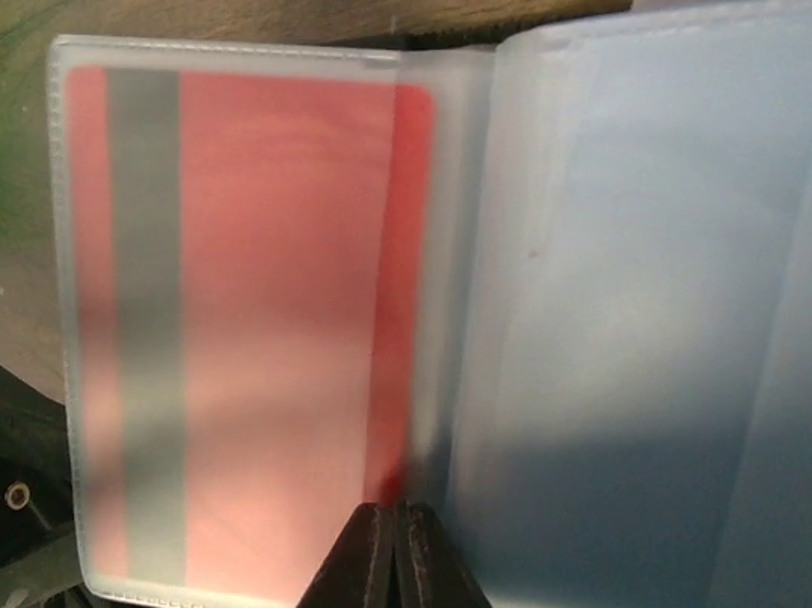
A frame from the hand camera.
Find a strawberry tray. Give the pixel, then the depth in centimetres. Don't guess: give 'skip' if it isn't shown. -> skip
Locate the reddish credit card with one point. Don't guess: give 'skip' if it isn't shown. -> (282, 341)
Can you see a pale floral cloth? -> no
